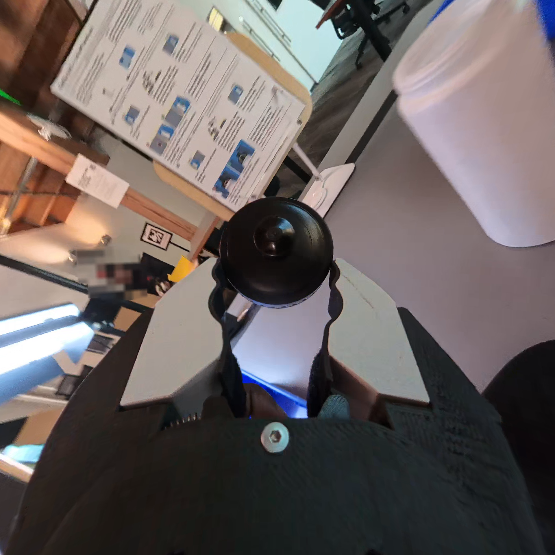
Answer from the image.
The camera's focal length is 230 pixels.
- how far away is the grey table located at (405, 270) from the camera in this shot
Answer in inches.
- The grey table located at (405, 270) sits about 12.6 inches away.
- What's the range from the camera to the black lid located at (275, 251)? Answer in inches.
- 4.6 inches.
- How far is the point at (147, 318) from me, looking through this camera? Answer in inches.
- I'd say 3.4 inches.
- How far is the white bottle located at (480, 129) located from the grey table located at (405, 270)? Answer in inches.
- I get 7.6 inches.
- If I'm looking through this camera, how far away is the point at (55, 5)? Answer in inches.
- It's roughly 121.0 inches from the lens.
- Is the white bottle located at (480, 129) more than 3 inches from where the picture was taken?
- Yep
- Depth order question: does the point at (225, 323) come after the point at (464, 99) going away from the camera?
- Yep
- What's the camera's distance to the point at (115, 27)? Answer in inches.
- The depth is 18.0 inches.
